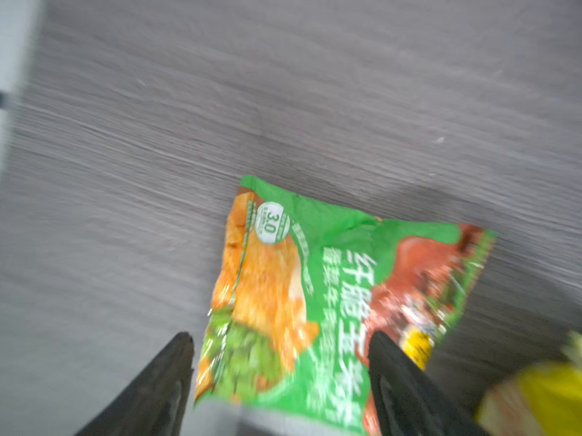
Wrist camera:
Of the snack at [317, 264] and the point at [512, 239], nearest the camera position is the snack at [317, 264].
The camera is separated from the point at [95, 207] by 6.1 in.
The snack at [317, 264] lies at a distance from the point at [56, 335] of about 7.1 in.
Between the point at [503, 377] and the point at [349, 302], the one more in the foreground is the point at [349, 302].
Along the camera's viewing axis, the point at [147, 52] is 6.0 in out.
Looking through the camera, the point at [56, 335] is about 6.2 in away.
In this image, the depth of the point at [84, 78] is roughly 5.9 in.
